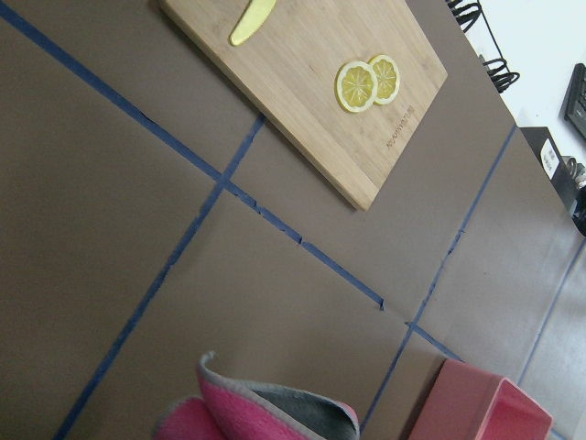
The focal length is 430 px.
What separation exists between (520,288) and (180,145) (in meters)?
0.729

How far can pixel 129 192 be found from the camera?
403 millimetres

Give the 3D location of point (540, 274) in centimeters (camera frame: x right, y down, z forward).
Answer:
(51.1, 10.7, 87.9)

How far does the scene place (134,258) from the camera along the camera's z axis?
0.415m

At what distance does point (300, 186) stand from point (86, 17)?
0.272 meters

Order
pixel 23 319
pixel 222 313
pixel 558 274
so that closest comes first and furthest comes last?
pixel 23 319, pixel 222 313, pixel 558 274

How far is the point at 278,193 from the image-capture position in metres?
0.496

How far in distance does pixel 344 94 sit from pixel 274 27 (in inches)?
4.51

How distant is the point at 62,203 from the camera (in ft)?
1.225

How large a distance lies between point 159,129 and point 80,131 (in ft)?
0.229

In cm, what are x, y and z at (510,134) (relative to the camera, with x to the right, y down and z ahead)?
(37.9, -15.4, 74.2)

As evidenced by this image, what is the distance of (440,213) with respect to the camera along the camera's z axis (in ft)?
2.190

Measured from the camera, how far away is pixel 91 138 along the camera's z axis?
1.241 feet

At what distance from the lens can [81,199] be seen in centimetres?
38.1

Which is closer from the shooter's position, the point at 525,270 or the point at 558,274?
the point at 525,270

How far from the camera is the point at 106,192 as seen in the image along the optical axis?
0.392 meters

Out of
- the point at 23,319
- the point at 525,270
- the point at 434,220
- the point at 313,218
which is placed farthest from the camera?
the point at 525,270

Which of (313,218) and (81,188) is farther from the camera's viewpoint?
(313,218)

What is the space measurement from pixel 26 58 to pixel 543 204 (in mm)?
878

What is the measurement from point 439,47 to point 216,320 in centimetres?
48.5

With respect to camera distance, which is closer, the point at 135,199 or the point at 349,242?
the point at 135,199

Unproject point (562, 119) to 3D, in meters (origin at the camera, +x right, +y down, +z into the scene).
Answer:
(0.658, -0.251, 1.037)

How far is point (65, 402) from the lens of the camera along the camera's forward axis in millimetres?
399
